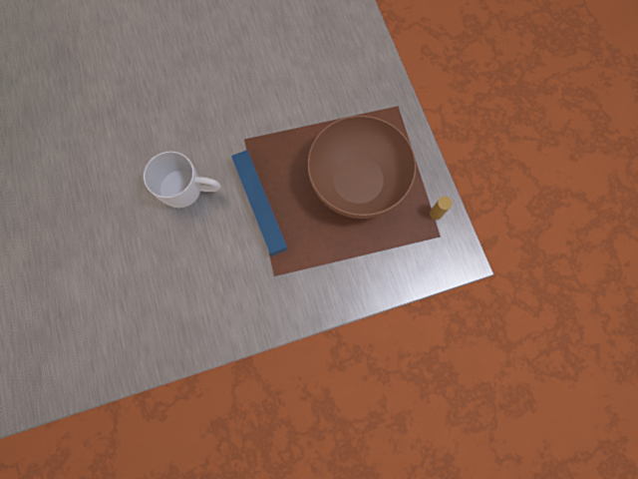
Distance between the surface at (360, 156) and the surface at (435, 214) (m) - 0.163 m
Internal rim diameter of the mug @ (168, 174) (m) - 0.076 m
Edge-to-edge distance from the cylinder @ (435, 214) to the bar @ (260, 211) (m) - 0.248 m
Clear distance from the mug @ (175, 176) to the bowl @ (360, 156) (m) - 0.148 m
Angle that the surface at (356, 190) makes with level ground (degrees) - 0 degrees
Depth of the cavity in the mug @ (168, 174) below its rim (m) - 0.060 m
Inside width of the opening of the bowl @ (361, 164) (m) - 0.167 m
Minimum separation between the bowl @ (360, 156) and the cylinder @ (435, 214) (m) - 0.048 m
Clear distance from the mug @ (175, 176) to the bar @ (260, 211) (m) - 0.034 m
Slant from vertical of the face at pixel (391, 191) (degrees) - 51 degrees
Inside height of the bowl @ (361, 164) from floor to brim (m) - 0.063 m
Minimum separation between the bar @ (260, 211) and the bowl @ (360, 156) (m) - 0.078 m
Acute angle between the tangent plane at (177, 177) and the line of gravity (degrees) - 89 degrees
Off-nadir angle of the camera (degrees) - 15 degrees
